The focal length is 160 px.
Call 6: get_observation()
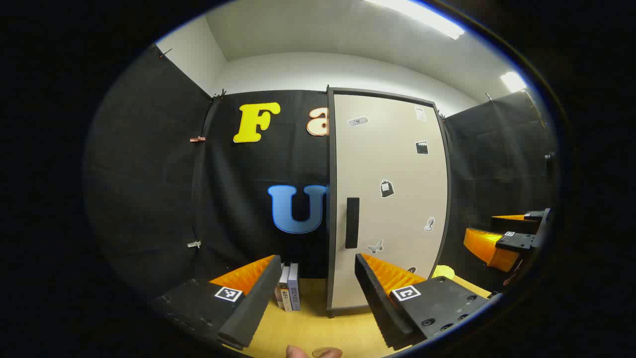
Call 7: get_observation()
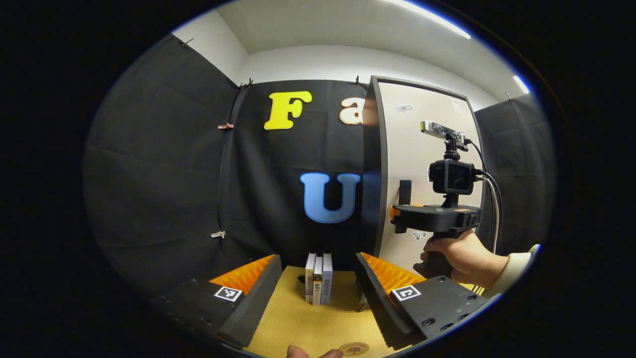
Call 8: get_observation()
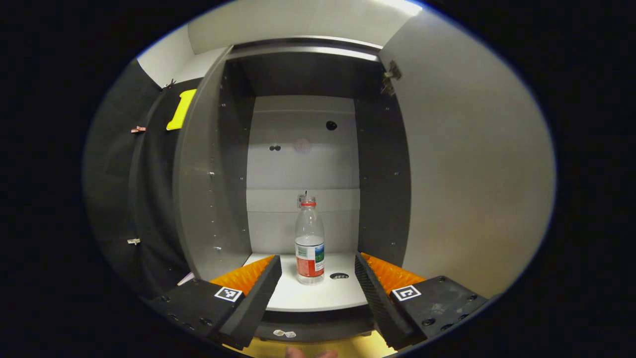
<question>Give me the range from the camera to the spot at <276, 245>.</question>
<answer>Approximately 46.2 centimeters</answer>
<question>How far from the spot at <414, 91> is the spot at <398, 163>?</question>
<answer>Approximately 15.7 centimeters</answer>
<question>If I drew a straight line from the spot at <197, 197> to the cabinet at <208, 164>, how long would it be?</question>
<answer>Approximately 7.7 centimeters</answer>
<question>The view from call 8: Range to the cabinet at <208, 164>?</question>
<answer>Approximately 24.2 centimeters</answer>
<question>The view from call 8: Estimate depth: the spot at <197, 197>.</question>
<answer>Approximately 20.1 centimeters</answer>
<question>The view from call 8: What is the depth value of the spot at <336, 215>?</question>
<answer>Approximately 48.5 centimeters</answer>
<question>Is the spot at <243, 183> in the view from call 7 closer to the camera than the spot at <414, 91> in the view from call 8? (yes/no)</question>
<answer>No</answer>
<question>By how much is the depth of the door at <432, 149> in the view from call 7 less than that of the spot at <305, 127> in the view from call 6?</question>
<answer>55.8 centimeters</answer>
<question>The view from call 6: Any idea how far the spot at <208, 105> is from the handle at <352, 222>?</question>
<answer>Approximately 121.3 centimeters</answer>
